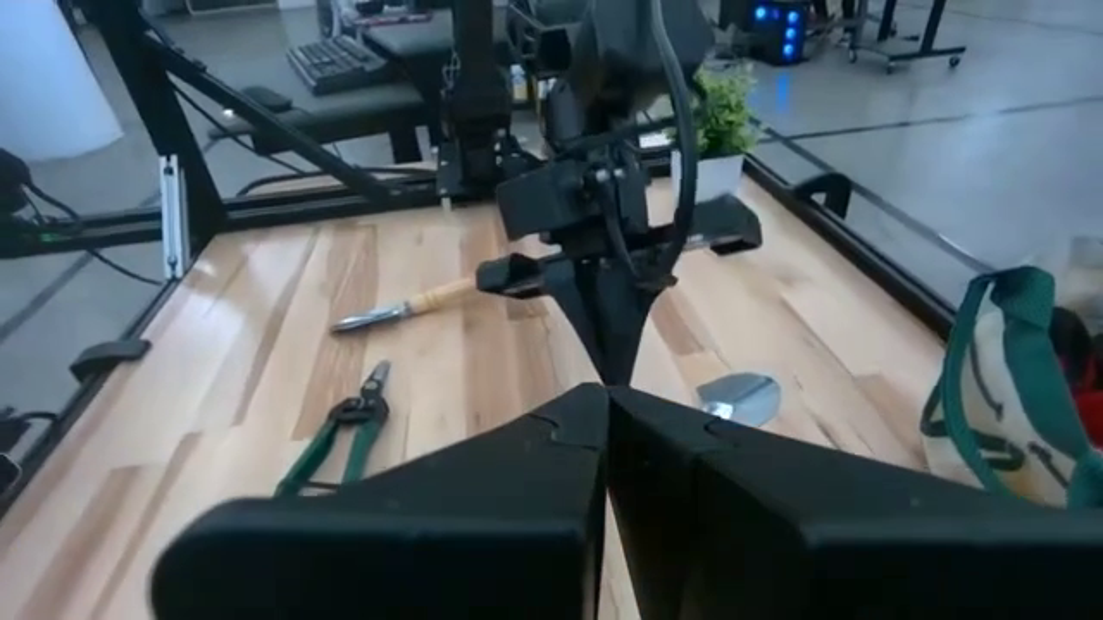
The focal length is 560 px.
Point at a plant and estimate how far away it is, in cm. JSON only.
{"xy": [726, 130], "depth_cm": 62.5}
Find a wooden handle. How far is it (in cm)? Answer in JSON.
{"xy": [457, 290], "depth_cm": 55.9}
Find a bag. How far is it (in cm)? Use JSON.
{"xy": [1005, 438], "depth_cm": 25.5}
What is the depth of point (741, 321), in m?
0.507
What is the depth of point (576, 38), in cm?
30.3
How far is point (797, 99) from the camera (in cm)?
357.1
